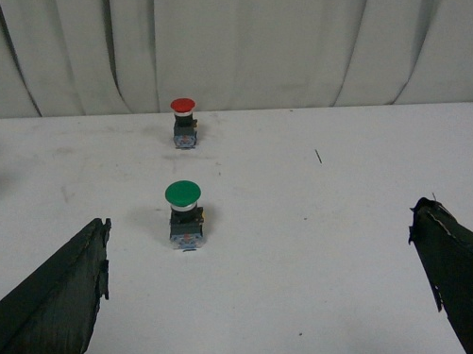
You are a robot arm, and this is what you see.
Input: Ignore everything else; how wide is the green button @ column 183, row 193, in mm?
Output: 37 mm
